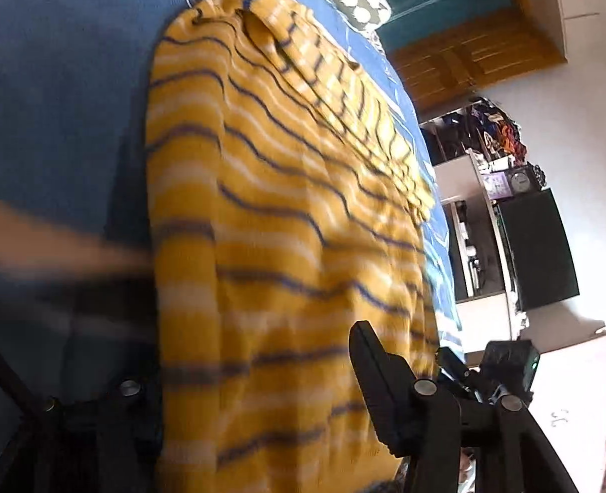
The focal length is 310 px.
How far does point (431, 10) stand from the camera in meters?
2.295

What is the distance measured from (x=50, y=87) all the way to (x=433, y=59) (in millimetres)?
3329

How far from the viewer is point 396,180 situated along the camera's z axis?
0.345 m

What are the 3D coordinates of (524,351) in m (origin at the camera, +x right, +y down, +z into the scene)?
(0.271, 0.124, 0.287)

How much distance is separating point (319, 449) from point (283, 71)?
0.252 meters

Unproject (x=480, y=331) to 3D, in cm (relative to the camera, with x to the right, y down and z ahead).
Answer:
(101.2, 47.4, 149.2)

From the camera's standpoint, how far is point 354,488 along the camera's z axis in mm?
151

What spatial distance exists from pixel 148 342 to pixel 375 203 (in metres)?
0.244

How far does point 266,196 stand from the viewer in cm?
15.7

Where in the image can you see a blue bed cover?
(7,101)

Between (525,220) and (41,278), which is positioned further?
(525,220)

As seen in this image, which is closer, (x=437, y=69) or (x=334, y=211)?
(x=334, y=211)

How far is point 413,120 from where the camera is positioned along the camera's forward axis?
72.8 cm

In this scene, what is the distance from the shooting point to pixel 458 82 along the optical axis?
88.64 inches

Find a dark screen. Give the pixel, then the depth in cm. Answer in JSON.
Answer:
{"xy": [538, 247], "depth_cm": 156.0}

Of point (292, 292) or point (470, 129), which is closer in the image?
point (292, 292)

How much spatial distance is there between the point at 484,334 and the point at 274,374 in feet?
5.793

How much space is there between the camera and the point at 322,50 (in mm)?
260

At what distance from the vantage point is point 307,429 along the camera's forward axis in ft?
0.401

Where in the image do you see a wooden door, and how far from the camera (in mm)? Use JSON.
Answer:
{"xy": [467, 57], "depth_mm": 2241}
